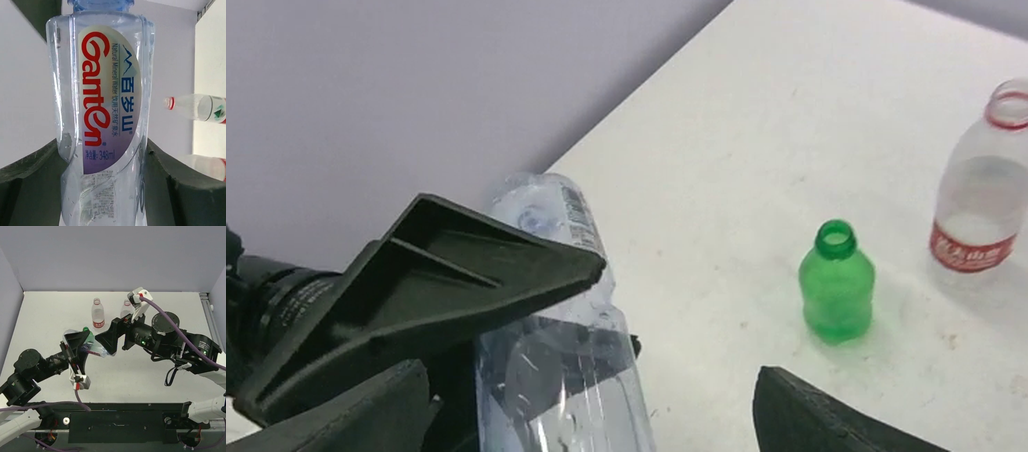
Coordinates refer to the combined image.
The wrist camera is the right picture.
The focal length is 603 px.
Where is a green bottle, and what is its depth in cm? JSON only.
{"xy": [836, 282], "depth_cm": 48.3}
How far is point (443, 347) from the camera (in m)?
0.21
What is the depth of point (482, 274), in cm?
22.0
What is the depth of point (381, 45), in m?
0.61
